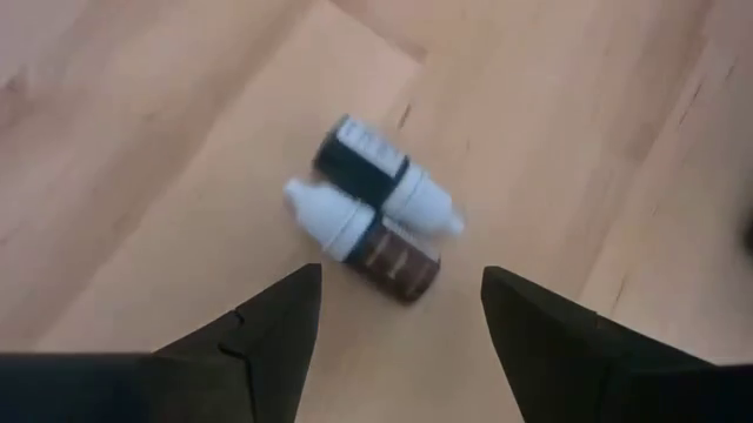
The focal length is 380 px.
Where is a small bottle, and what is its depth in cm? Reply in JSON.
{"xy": [365, 241], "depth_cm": 10.7}
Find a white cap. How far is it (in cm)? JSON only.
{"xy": [333, 216], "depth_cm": 10.8}
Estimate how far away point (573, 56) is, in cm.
14.6
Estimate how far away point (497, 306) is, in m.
0.095
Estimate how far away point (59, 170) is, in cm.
10.7
